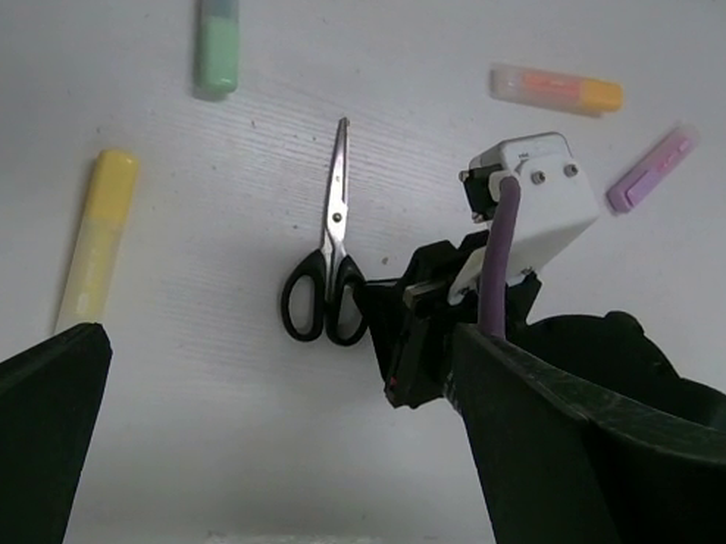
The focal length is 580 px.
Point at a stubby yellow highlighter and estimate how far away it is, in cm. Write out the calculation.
Position in the image: (99, 235)
Opposite edges: (76, 239), (118, 248)
Size in pixels = √((118 - 76)² + (248 - 239)²) = 43 px
Real size ≈ 2.4 cm
Depth = focal length × real size / size in pixels = 580 × 2.4 / 43 = 32.4 cm
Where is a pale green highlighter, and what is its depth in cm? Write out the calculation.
Position in the image: (216, 15)
Opposite edges: (198, 5), (239, 6)
Size in pixels = √((239 - 198)² + (6 - 5)²) = 41 px
Real size ≈ 2.6 cm
Depth = focal length × real size / size in pixels = 580 × 2.6 / 41 = 36.8 cm
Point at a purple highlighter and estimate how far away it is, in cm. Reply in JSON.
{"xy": [650, 169], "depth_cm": 48.2}
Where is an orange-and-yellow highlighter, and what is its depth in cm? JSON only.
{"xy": [557, 88], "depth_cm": 45.1}
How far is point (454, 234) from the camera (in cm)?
43.0
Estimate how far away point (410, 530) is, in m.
0.41
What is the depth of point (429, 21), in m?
0.43
